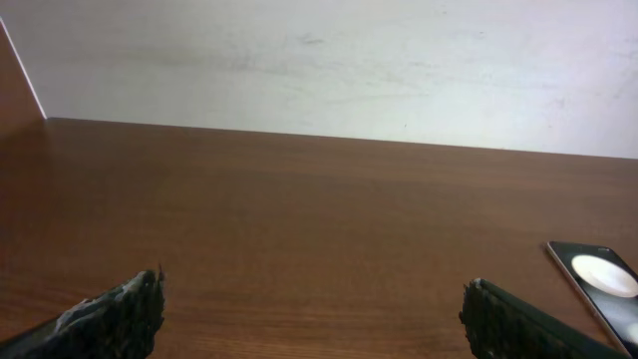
What's the spacing between the jaw tips and the phone (centimeters)? Format: JSON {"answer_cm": 38.8}
